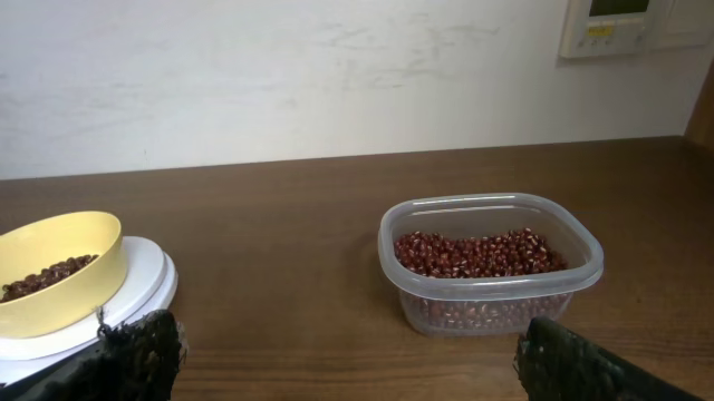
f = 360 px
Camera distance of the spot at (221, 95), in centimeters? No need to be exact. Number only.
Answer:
57
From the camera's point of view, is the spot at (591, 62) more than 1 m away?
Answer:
no
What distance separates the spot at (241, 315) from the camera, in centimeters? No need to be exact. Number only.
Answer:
33
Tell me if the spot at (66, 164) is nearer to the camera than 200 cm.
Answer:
yes
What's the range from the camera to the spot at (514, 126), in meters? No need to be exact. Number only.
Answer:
0.60
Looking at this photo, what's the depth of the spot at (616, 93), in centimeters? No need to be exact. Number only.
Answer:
58
